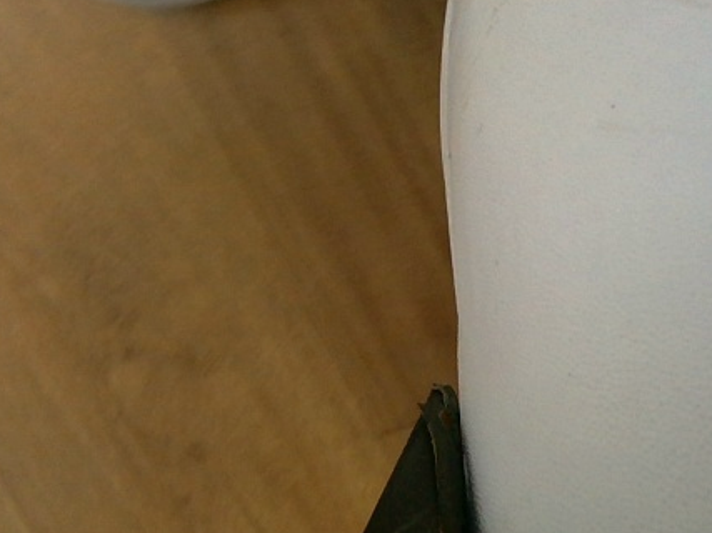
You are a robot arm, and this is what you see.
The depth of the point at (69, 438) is 11.3 in.
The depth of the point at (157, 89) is 8.3 in.
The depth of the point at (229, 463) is 9.6 in.
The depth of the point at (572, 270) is 2.6 in.
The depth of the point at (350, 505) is 8.6 in.
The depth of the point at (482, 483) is 3.0 in.
